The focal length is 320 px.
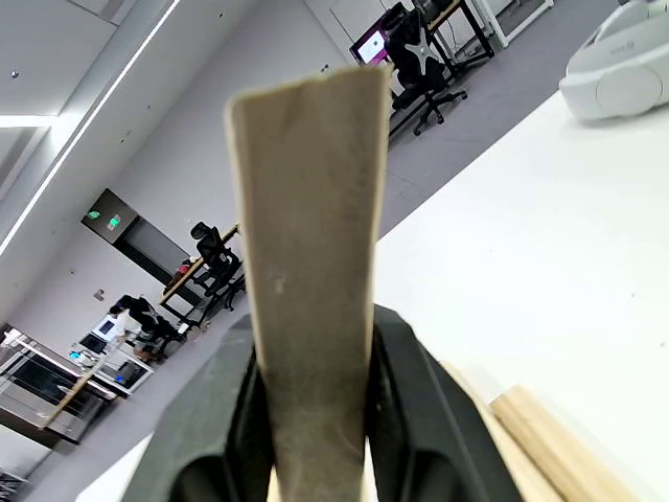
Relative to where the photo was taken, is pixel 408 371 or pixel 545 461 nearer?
pixel 408 371

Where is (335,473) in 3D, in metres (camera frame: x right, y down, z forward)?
(0.002, 0.047, 0.077)

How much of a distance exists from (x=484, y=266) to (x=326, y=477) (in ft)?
0.907

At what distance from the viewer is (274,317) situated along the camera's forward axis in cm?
6.2

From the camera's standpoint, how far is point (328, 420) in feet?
0.231

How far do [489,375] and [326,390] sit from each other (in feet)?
0.651

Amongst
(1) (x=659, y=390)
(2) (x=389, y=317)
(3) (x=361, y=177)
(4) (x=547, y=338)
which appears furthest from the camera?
(4) (x=547, y=338)

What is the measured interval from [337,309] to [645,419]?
18.6 centimetres

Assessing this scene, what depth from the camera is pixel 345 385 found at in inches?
2.64

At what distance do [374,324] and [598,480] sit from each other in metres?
0.151

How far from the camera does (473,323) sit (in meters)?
0.266

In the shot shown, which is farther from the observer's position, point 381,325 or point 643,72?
point 643,72

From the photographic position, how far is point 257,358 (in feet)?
0.214

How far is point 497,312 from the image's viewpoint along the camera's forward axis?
256 millimetres

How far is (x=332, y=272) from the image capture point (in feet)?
0.197

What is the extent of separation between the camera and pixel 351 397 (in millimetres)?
68

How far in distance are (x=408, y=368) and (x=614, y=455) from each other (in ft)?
0.539

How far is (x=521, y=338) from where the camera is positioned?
0.227 metres

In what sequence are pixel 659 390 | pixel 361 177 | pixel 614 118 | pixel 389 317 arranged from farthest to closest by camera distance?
pixel 614 118 > pixel 659 390 > pixel 389 317 > pixel 361 177

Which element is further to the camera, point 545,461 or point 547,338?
point 547,338

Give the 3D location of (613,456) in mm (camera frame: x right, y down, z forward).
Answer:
(137, 85, 150)

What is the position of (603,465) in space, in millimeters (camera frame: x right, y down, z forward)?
(130, 88, 147)

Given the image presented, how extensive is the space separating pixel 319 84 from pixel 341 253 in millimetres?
28
